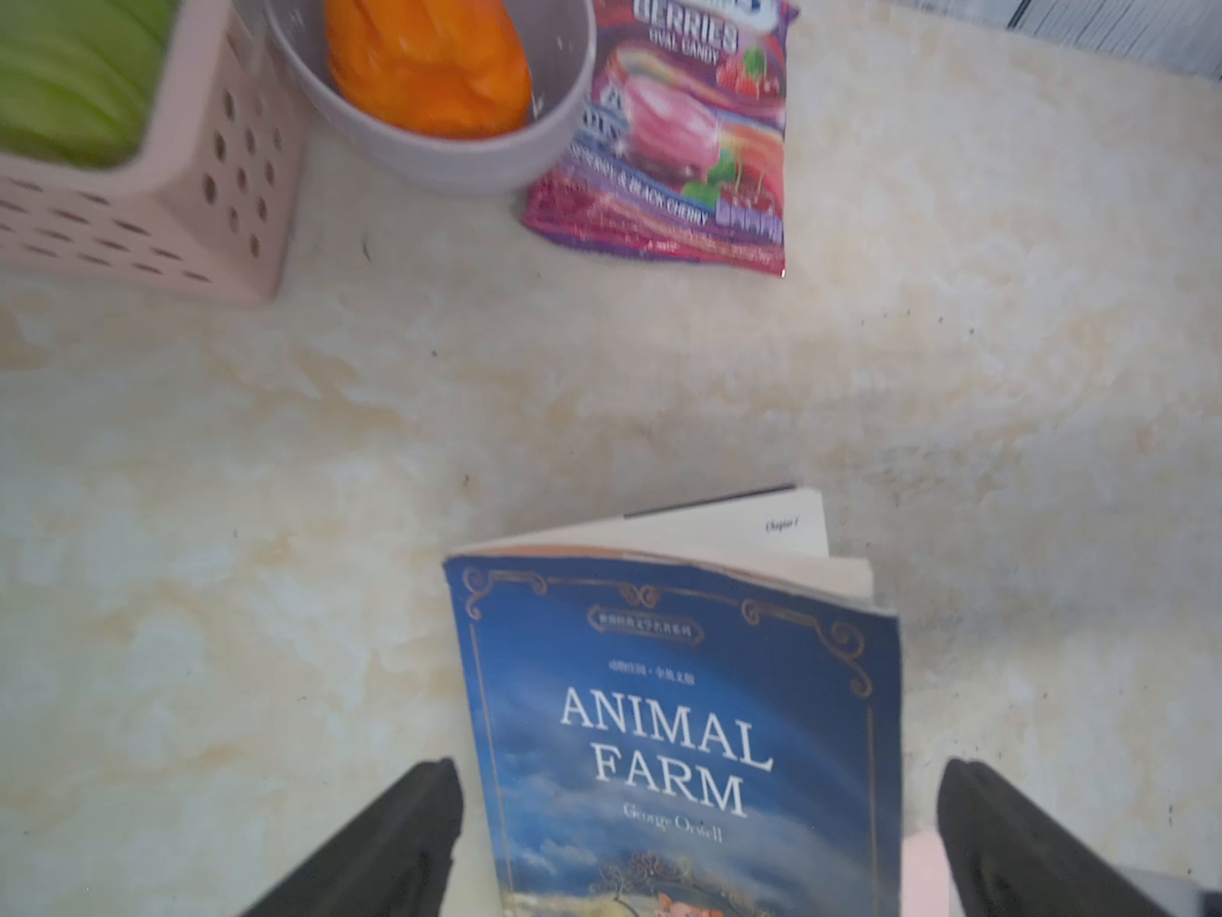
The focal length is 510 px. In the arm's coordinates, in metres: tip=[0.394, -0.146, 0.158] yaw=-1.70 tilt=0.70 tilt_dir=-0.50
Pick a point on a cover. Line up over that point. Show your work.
Cover: pixel (680, 740)
Going straight down, the gripper lands at: (622, 696)
Gap right in the image ≈ 0.017 m
Gap up in the image ≈ -0.012 m
Image right, in the arm's axes = (cos(yaw), sin(yaw)) = (cos(-1.70), sin(-1.70)) = (-0.129, -0.992)
Image up, in the arm's axes = (-sin(yaw), cos(yaw)) = (0.992, -0.129)
Move = gap right · image right + gap up · image up = 0.017 · (-0.129, -0.992) + (-0.012) · (0.992, -0.129) = (-0.014, -0.015) m
Goal = tip + move = (0.394, -0.146) + (-0.014, -0.015) = (0.380, -0.161) m
Distance to move = √((-0.014)² + (-0.015)²) = 0.021 m
Lined up already (within 0.02 m)? 0.021 ≥ 0.02, so no
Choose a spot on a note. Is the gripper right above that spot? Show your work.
Note: pixel (920, 875)
Going straight down, the gripper lands at: (622, 696)
Gap right in the image ≈ 0.169 m
Gap up in the image ≈ -0.108 m
Image right, in the arm's axes = (cos(yaw), sin(yaw)) = (cos(-1.70), sin(-1.70)) = (-0.129, -0.992)
Image up, in the arm's axes = (-sin(yaw), cos(yaw)) = (0.992, -0.129)
Move = gap right · image right + gap up · image up = 0.169 · (-0.129, -0.992) + (-0.108) · (0.992, -0.129) = (-0.129, -0.154) m
Goal = tip + move = (0.394, -0.146) + (-0.129, -0.154) = (0.265, -0.300) m
Distance to move = √((-0.129)² + (-0.154)²) = 0.201 m
Lined up (within 0.02 m)? 0.201 ≥ 0.02, so no
